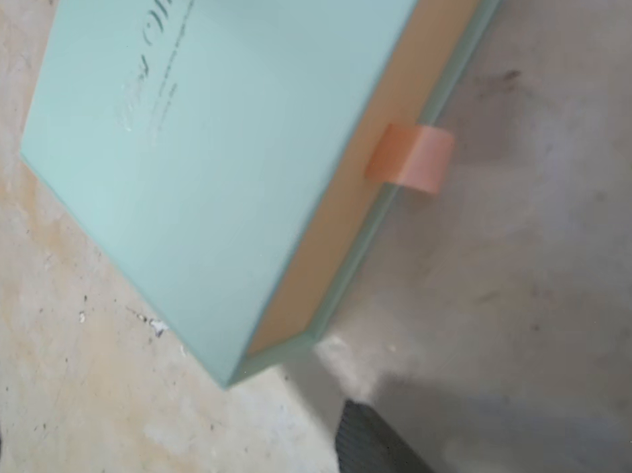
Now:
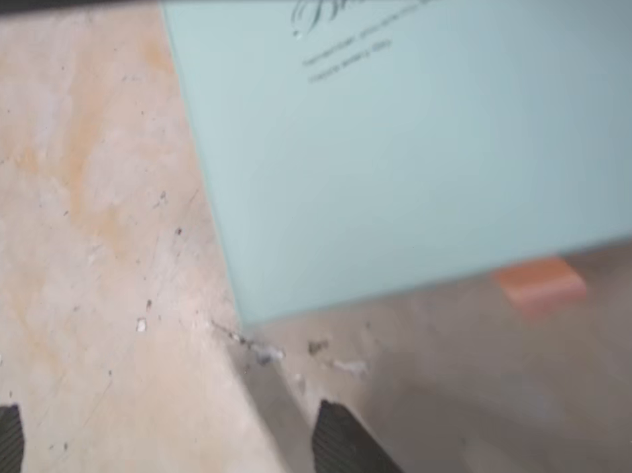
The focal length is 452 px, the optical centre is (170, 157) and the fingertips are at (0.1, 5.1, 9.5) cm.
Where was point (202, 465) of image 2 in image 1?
[129, 426]
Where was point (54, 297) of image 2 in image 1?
[27, 302]
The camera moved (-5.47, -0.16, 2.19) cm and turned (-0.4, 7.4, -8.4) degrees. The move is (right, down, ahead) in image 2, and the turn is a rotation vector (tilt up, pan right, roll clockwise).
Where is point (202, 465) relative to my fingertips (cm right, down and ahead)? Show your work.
Match in image 1: (129, 426)
Lens distortion: small
Corrected for the turn = (129, 426) rotated by (0.4, -7.4, 8.4) degrees = (30, 415)
Shift in x = 30 - 202 = -172 px
Pixels from centre = 30 - 170 = -140 px
Depth = (focal length * move right - pixels from centre * move ahead) / shift = (452 * (-5.47) - (-140) * 2.19) / (-172) = (-2472.44 - (-306.6)) / (-172) = -2165.84 / (-172) = 12.6 cm
Right of the camera: about 0.9 cm
Down from the camera: about 8.0 cm
From the fingertips = (right, down, depth) - fingertips = (0.9, 8.0, 12.6) - (0.1, 5.1, 9.5) = (0.8, 2.9, 3.1) cm
Between the fingers? no
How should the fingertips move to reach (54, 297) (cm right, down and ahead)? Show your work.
Match in image 1: (27, 302)
Lens distortion: small
Corrected for the turn = (27, 302) rotated by (0.4, -7.4, 8.4) degrees = (-61, 278)
Shift in x = -61 - 54 = -115 px
Pixels from centre = -61 - 170 = -231 px
Depth = (focal length * move right - pixels from centre * move ahead) / shift = (452 * (-5.47) - (-231) * 2.19) / (-115) = (-2472.44 - (-505.89)) / (-115) = -1966.55 / (-115) = 17.1 cm
Right of the camera: about -4.4 cm
Down from the camera: about 4.9 cm
From the fingertips = (right, down, depth) - fingertips = (-4.4, 4.9, 17.1) - (0.1, 5.1, 9.5) = (-4.5, -0.2, 7.6) cm
Between the fingers? no
